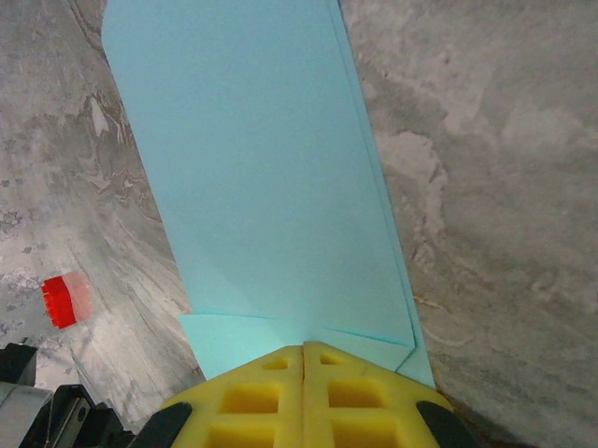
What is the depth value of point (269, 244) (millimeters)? It's 95 millimeters away.
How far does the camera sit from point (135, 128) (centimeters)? The camera is 14.0 centimeters from point (135, 128).
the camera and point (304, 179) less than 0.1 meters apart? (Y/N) Y
